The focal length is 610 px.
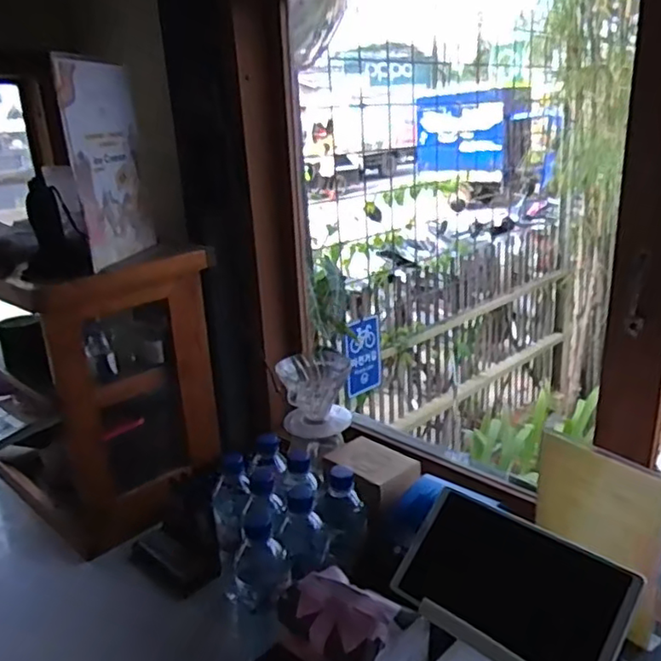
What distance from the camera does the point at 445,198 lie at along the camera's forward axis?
109.51 inches

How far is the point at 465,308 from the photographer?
9.262ft

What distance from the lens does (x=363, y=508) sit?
780 millimetres

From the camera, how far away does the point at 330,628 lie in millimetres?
617

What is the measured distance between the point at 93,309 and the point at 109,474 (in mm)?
288

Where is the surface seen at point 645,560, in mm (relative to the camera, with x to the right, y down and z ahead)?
(331, 242, 638)

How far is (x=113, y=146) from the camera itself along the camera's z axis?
924 millimetres

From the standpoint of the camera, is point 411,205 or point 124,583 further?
point 411,205

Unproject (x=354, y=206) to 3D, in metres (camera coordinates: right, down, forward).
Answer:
(0.101, -0.514, 2.517)

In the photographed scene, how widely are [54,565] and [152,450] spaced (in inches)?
9.21

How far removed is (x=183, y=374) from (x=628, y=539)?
714 mm

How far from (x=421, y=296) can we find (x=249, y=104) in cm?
171.9

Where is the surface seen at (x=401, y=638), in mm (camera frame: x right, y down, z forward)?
(71, 308, 608)

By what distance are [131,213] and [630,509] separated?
0.82 meters

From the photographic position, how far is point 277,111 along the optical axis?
41.69 inches

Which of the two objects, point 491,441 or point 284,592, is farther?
point 491,441

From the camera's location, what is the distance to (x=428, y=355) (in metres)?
2.71

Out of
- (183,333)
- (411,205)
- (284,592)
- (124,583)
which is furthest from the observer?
(411,205)

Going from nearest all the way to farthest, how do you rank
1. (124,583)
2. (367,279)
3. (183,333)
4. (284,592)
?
(284,592) → (124,583) → (183,333) → (367,279)

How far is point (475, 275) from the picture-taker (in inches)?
112.82

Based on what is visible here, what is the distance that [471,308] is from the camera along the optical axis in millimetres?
2836

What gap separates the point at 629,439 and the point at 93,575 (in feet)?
2.66
